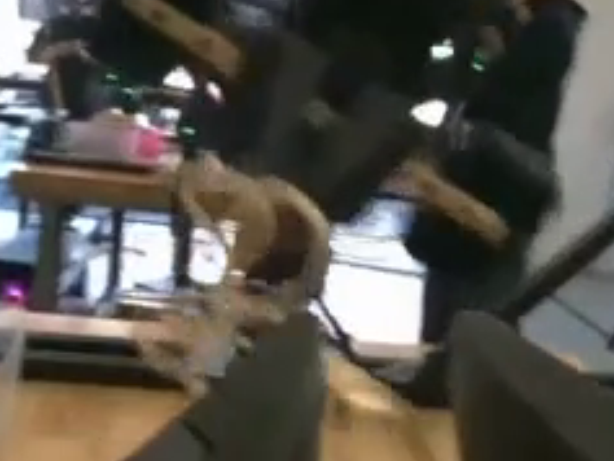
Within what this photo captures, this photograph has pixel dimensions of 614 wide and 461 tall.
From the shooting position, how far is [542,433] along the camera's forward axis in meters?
0.074

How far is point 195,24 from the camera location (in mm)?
312

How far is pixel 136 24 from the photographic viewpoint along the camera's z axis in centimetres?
31.8

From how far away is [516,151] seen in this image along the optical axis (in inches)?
12.48

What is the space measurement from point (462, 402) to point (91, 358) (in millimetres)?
673

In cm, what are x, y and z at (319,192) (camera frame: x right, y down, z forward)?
(0.4, -1.3, 28.7)

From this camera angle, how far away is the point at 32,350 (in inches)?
29.24

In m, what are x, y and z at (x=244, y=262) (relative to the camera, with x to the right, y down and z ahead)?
(-0.020, 0.010, 0.273)

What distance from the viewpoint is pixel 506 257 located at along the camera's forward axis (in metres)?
0.334

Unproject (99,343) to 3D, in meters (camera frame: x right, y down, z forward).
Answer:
(-0.187, 0.102, 0.764)

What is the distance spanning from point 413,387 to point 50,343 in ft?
1.068

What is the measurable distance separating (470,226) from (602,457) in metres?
0.268

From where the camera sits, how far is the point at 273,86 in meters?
0.296

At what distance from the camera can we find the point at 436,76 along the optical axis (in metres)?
0.323

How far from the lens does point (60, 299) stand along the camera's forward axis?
206.3 cm
